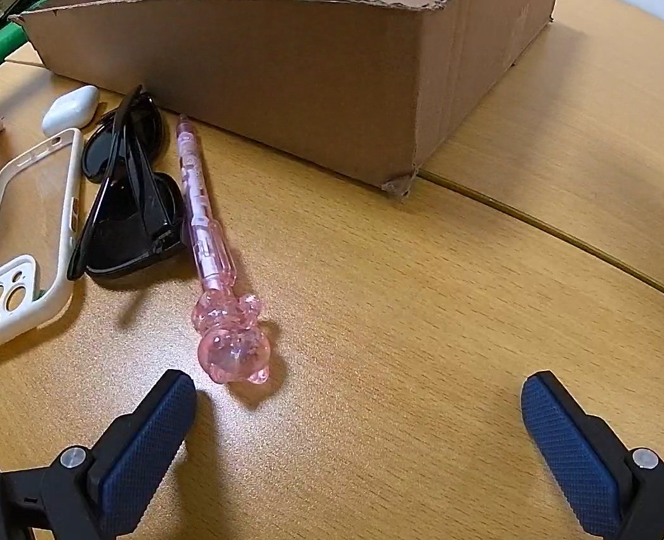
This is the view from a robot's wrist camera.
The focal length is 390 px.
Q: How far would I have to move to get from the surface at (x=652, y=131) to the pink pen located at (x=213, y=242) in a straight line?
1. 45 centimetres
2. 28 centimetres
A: 2
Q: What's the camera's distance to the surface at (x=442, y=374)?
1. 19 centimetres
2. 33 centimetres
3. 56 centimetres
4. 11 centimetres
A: 4
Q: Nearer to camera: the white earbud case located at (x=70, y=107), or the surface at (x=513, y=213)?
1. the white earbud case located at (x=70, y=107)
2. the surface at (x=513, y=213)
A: 2
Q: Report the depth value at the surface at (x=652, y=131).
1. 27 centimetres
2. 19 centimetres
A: 2
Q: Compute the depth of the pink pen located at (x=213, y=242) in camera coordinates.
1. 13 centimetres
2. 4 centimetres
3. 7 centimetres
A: 1
